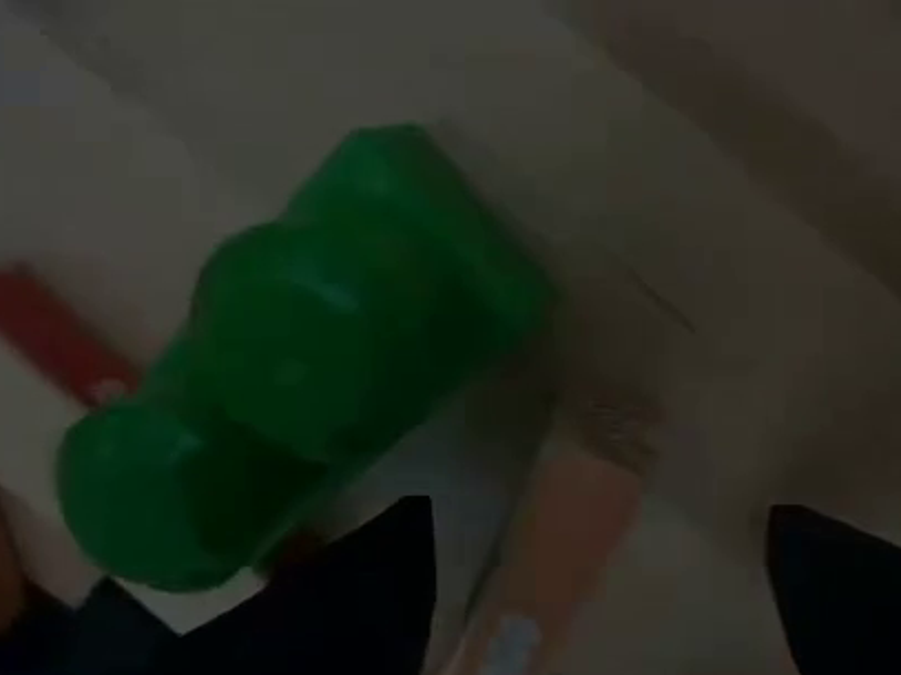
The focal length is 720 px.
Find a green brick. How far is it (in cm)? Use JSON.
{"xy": [306, 352], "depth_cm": 7.7}
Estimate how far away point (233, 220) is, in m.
0.109
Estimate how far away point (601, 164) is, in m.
0.097
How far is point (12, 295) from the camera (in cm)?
11.4
